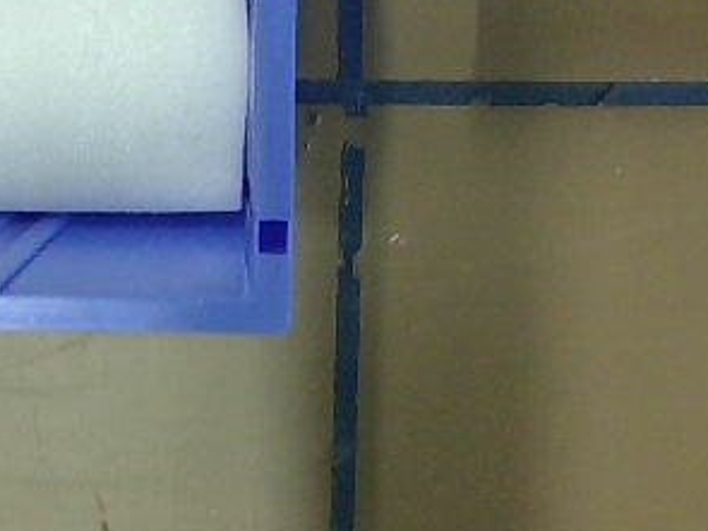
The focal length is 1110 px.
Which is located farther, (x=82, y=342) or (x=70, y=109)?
(x=82, y=342)

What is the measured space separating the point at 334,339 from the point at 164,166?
0.369 ft

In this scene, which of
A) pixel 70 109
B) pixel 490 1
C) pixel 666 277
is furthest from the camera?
pixel 666 277

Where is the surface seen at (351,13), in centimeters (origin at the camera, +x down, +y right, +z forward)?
(-10.0, -0.1, 43.9)

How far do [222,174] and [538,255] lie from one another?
14.2 centimetres

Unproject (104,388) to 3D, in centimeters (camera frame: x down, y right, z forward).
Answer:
(5.3, -10.8, 47.5)

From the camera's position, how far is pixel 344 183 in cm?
45.9

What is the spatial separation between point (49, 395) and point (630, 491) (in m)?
0.258

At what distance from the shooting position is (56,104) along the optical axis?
405 mm

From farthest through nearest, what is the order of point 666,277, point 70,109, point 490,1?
point 666,277 > point 490,1 > point 70,109

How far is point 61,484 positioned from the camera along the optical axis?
48.7cm

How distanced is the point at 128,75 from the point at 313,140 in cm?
8.4

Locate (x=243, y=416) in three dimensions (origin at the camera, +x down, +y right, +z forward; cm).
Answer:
(6.6, -4.8, 48.4)

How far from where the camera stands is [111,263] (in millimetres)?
366

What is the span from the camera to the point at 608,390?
0.495 meters

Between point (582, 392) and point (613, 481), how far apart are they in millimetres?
45

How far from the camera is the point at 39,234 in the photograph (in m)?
0.392

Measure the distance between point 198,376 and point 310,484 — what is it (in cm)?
7.1

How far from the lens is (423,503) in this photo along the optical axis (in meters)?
0.503

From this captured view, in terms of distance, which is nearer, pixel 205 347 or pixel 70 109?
pixel 70 109

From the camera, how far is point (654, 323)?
0.488 metres

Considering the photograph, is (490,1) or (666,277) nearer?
(490,1)

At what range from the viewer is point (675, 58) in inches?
17.95
